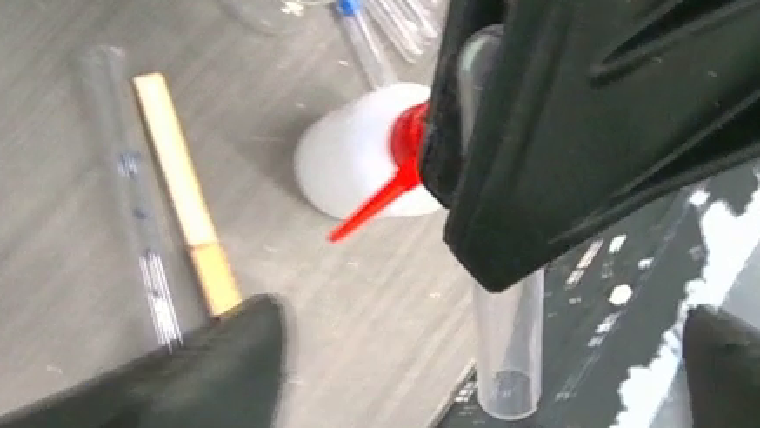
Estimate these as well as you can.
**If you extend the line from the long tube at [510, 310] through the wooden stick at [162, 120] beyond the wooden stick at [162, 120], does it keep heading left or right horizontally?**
left

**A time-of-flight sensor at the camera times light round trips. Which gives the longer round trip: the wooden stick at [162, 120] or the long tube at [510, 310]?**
the wooden stick

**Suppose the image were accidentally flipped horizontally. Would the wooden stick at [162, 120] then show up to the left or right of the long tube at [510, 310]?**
right

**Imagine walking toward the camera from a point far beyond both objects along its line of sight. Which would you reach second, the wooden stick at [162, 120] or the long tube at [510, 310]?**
the long tube

